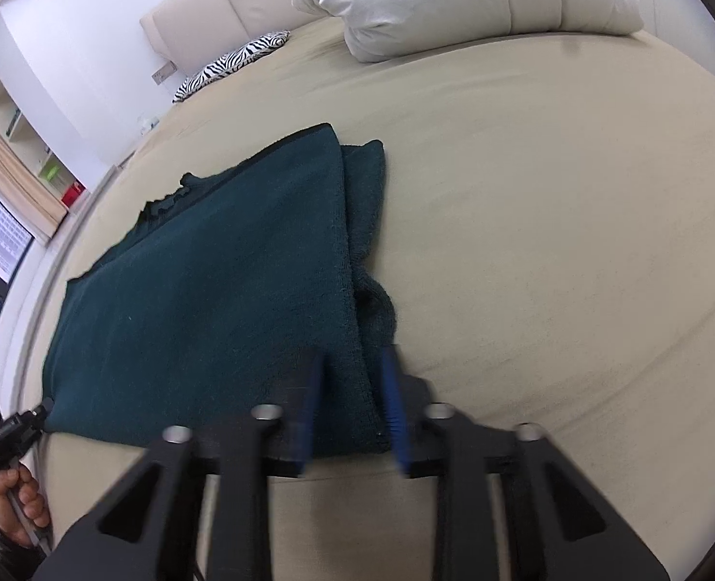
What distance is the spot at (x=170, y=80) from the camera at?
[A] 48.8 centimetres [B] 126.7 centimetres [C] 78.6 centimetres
B
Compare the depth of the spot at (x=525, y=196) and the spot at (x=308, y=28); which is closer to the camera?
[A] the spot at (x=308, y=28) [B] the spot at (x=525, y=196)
B
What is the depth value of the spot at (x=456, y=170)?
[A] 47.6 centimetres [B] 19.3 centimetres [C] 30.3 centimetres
B
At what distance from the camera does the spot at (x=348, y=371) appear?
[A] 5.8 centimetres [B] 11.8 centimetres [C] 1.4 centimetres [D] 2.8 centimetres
B
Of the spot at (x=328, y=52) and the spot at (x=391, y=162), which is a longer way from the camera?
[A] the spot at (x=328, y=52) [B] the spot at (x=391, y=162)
A
